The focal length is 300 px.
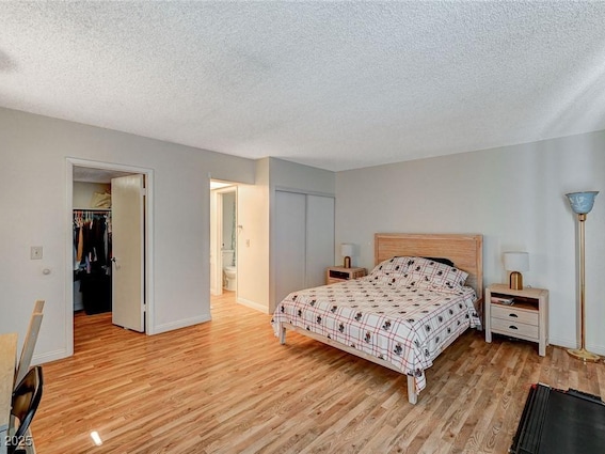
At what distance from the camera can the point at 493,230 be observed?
3.79 metres

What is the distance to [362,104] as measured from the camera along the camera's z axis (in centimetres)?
253

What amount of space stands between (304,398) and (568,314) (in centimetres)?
311

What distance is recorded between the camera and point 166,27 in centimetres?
160

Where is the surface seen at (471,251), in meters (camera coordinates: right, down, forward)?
(2.24, 0.33, 3.90)

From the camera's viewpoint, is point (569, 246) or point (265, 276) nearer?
point (569, 246)

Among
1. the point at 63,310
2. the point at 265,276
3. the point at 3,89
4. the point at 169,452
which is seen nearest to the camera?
the point at 169,452

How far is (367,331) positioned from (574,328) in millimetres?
2511

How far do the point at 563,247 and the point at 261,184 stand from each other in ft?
12.8

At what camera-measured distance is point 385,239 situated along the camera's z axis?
4.76 metres

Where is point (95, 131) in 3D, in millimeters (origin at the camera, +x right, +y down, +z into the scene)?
(-2196, -1009, 3281)

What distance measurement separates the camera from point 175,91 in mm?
2374

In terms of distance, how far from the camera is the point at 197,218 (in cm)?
410

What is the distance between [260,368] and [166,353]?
109cm

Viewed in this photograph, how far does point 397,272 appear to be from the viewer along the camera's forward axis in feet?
13.5

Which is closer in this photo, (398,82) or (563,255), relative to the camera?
(398,82)

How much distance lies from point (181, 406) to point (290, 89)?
8.28 ft

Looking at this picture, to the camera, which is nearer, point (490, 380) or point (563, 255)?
point (490, 380)

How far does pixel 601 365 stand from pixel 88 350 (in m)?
5.21

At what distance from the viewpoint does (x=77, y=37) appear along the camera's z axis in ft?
5.63

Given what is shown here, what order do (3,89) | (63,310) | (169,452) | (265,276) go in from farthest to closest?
(265,276)
(63,310)
(3,89)
(169,452)

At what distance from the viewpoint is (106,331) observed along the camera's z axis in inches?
154

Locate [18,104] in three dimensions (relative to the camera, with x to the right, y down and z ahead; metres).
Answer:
(-2.47, -1.07, 2.71)
